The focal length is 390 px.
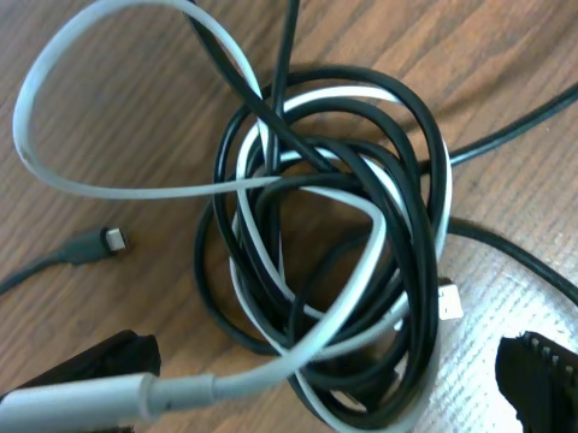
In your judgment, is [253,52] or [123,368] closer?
[123,368]

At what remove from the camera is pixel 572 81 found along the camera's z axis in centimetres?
13.3

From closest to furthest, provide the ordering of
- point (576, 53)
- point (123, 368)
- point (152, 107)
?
point (123, 368) < point (576, 53) < point (152, 107)

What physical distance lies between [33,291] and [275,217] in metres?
0.118

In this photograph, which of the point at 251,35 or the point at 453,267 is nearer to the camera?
the point at 453,267

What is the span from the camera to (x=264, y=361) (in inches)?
6.16

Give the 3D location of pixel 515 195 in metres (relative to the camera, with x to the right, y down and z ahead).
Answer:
(0.084, -0.008, 0.137)

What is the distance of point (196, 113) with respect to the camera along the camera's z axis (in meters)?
0.167

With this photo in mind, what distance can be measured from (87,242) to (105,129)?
0.160 ft

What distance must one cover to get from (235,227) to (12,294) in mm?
111

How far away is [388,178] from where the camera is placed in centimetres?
11.7

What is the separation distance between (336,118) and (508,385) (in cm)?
10.7

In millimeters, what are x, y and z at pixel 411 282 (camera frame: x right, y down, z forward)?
(35, 19, 110)

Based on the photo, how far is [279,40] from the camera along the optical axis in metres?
0.160

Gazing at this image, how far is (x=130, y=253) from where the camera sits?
0.171m

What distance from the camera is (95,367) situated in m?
0.079

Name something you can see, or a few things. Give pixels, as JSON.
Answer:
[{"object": "cables", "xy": [304, 152]}]

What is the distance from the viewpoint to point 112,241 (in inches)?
6.59
